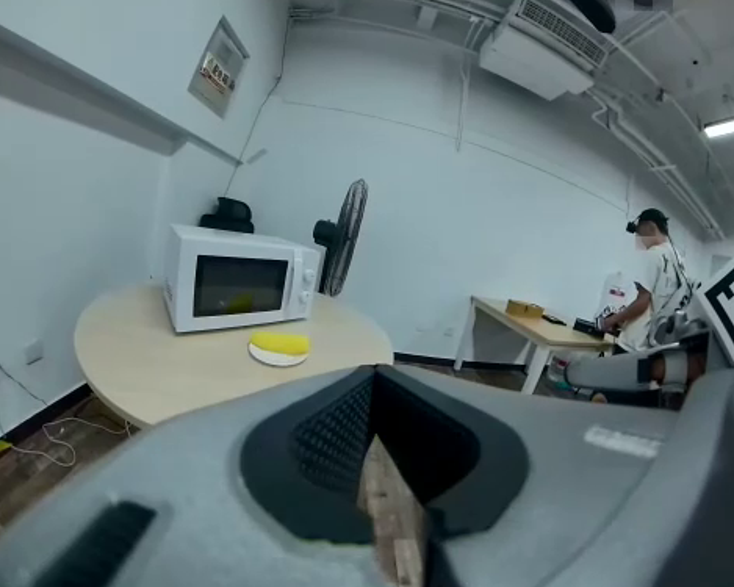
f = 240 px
Question: From where the camera sits, does the point at (280, 342) lie nearer than the point at (426, 176)?
Answer: Yes.

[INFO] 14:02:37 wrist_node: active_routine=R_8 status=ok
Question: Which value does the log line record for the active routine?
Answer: The value is R_8.

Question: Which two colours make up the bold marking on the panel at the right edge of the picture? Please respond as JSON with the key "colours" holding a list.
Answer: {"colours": ["black", "white"]}

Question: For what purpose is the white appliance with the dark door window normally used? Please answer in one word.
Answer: Heating

Question: Taking 0.65 feet as the threshold, is the point at (177, 255) beyond it from the camera?
Answer: Yes.

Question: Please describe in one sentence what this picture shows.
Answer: The picture shows a room with pale walls, seen from above a grey gripper, with a microwave and a yellow item on a light-coloured table, a fan behind it, and a person standing at another table on the right.

Question: In three-dimensional space, how far apart are the point at (177, 255) and the point at (280, 342)? (Unit: feet) Tell me briefly.
Answer: About 1.1 feet, straight-line.

